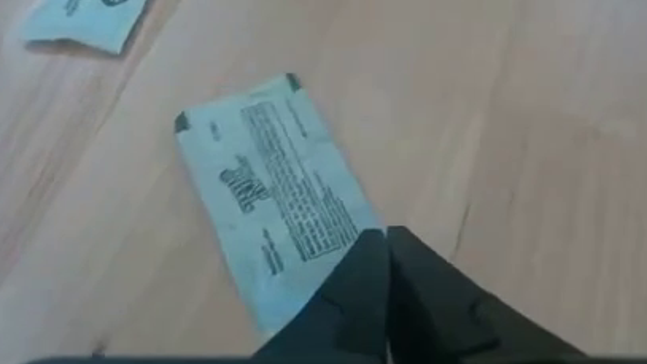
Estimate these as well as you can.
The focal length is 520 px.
Find the depth of the surface at (436, 326). No need to be exact.
Answer:
7 centimeters
Could you work out the distance between the surface at (436, 326) and the surface at (62, 243)? No need to be exact.
Answer:
9 centimeters
Which lies at the greater depth: the surface at (628, 245) or the surface at (162, 24)?
Answer:
The surface at (162, 24)
Straight-line distance, the surface at (519, 59) to the surface at (162, 24)? No need to be exact.
Answer:
10 centimeters
Tell which is farther away: the surface at (519, 59) or the surface at (395, 234).
Answer:
The surface at (519, 59)
how about the surface at (512, 221), is it farther than 4.4 centimeters from the camera
Answer:
Yes
Estimate how far from the lens the surface at (62, 243) is. No need to be exact.
Answer:
12 centimeters
